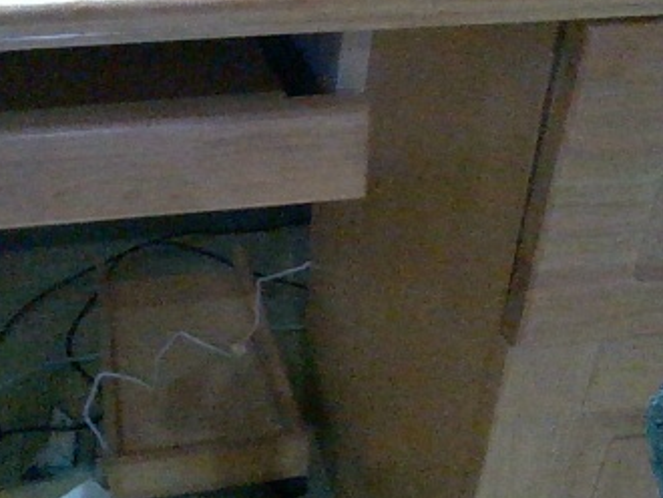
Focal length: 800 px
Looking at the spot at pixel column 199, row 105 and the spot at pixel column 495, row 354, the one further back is the spot at pixel column 495, row 354.
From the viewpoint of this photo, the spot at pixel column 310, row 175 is 0.352 metres away.
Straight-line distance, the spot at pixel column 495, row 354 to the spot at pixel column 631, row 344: 0.078 metres.
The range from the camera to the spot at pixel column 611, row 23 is 0.369 metres.
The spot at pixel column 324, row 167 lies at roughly 0.352 metres from the camera.
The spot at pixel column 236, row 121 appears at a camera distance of 0.329 metres.
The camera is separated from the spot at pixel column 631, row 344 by 0.493 metres.
